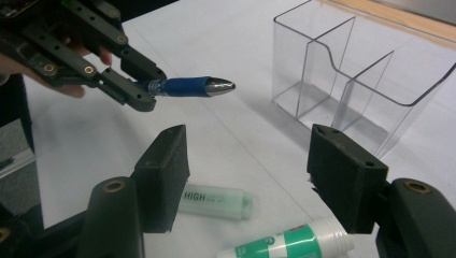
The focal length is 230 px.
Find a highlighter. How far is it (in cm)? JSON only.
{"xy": [215, 200], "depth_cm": 19.6}
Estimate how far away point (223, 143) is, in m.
0.251
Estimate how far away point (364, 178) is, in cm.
6.9
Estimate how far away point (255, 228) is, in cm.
19.3
